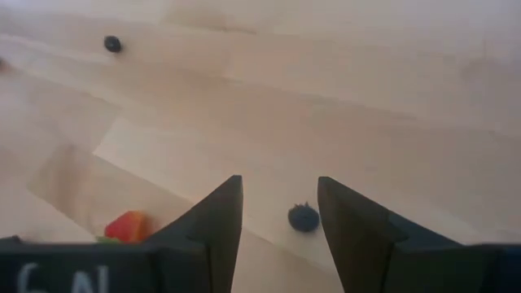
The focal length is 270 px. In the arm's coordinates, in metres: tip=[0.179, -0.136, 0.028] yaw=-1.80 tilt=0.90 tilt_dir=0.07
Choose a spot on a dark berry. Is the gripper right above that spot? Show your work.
Dark berry: at (303, 217)
Where the gripper would land: (303, 211)
Error right in the picture ≈ 0.000 m
Error up in the picture ≈ -0.003 m
Picture right, in the arm's axes = (cos(yaw), sin(yaw)) = (cos(-1.80), sin(-1.80)) = (-0.227, -0.974)
Picture up, in the arm's axes = (-sin(yaw), cos(yaw)) = (0.974, -0.227)
Move = error right · picture right + error up · picture up = 0.000 · (-0.227, -0.974) + (-0.003) · (0.974, -0.227) = (-0.003, 0.001) m
Goal = tip + move = (0.179, -0.136) + (-0.003, 0.001) = (0.176, -0.135) m
Distance to move = √((-0.003)² + 0.001²) = 0.003 m
Lined up (within 0.02 m)? 0.003 < 0.02, so yes
